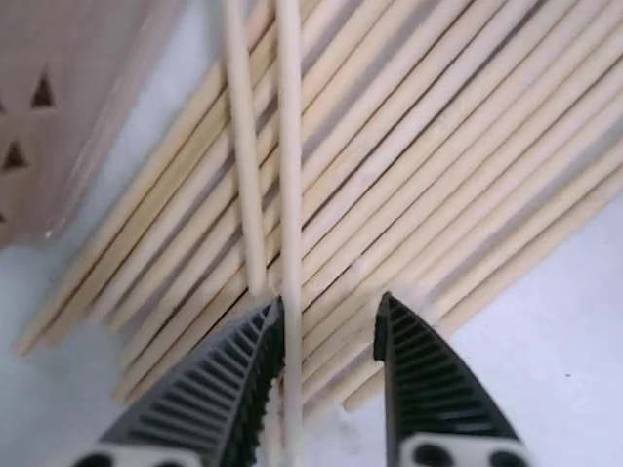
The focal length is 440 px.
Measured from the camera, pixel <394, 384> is 9.2 centimetres away.
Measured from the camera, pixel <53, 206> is 12.7 centimetres away.
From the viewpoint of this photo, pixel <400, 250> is 13.4 centimetres away.
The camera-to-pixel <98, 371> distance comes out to 15.6 centimetres.
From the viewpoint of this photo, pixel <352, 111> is 12.0 centimetres away.
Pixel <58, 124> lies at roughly 10.0 centimetres from the camera.
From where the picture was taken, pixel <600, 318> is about 13.7 centimetres away.
